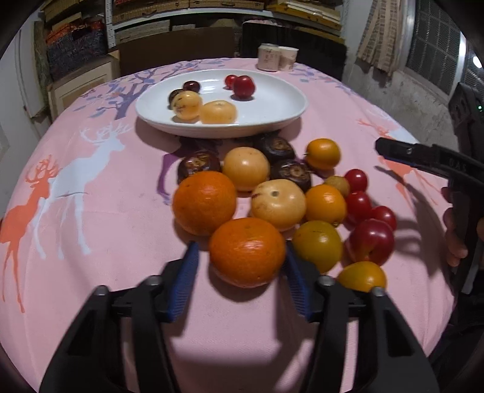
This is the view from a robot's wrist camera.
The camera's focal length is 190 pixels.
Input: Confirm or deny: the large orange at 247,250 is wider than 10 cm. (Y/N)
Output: N
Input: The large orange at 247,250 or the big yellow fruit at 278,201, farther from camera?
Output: big yellow fruit
